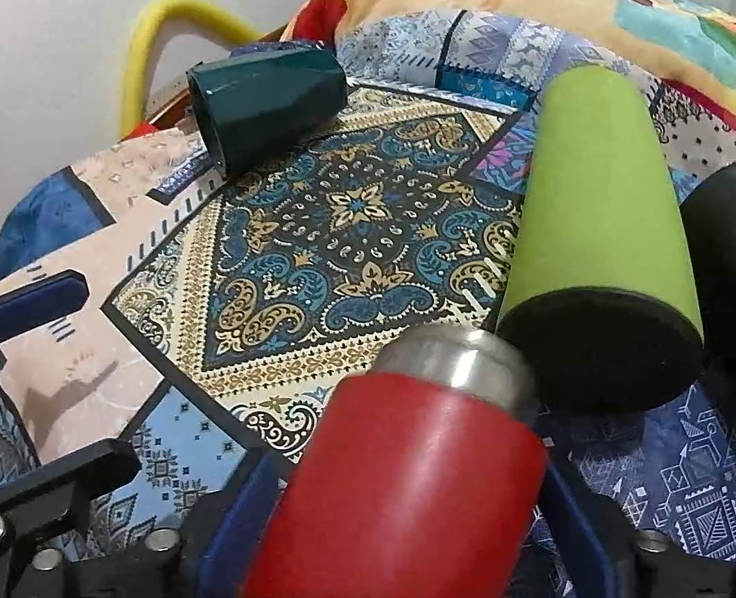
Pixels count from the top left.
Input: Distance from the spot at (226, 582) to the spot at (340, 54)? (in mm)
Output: Straight line: 628 mm.
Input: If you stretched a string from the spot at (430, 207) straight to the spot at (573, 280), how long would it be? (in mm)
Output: Best guess: 119 mm.
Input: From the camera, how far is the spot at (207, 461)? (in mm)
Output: 144 mm or so.
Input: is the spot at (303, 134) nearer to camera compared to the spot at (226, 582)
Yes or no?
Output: no
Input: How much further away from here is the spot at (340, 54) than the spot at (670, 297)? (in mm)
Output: Around 460 mm deeper.
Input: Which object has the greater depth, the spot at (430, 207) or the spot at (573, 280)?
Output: That would be the spot at (430, 207).
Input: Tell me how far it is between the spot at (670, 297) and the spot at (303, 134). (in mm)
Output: Best guess: 240 mm.
